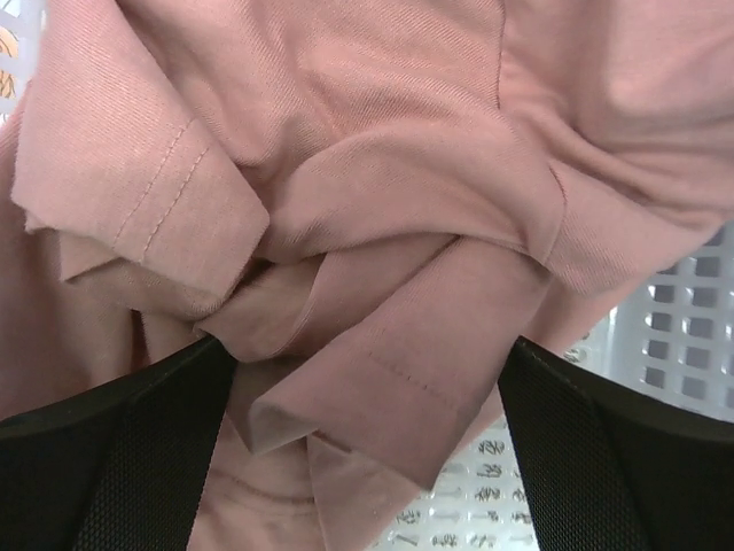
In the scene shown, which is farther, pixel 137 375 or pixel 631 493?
pixel 137 375

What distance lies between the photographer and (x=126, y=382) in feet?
0.317

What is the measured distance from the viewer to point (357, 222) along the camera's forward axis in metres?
0.115

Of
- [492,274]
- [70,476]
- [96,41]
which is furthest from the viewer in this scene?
[492,274]

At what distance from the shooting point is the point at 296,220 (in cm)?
11.5

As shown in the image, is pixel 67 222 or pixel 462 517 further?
pixel 462 517

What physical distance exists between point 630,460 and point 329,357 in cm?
6.5

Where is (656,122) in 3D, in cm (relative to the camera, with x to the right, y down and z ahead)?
(7.0, -3.8, 10.8)

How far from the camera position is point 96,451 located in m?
0.074

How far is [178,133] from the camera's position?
0.097 metres

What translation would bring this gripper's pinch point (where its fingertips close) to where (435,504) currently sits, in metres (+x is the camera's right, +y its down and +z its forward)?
(0.028, 0.070, 0.029)

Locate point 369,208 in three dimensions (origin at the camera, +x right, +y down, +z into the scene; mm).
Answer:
(1, -18, 115)

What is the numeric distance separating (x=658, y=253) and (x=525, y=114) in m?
0.051

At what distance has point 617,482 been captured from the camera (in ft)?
0.248

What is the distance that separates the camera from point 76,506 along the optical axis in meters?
0.069

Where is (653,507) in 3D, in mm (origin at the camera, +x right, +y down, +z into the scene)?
(42, 34, 66)

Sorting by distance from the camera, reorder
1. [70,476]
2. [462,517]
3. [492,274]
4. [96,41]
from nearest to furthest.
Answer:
[70,476] < [96,41] < [492,274] < [462,517]

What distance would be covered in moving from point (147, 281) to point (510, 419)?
107 mm

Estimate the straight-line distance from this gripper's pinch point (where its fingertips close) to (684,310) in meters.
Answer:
0.120

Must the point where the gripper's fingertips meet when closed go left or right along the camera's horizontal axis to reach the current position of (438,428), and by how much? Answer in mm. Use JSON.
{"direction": "right", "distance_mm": 19}

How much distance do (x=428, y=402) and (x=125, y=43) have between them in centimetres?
10.8

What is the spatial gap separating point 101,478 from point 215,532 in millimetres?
90

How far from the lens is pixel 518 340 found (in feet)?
0.423

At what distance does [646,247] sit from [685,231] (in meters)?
0.015

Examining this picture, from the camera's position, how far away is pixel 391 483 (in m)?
0.150

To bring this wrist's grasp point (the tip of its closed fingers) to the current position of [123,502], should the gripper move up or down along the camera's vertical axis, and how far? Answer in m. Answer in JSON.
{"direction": "down", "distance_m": 0.022}
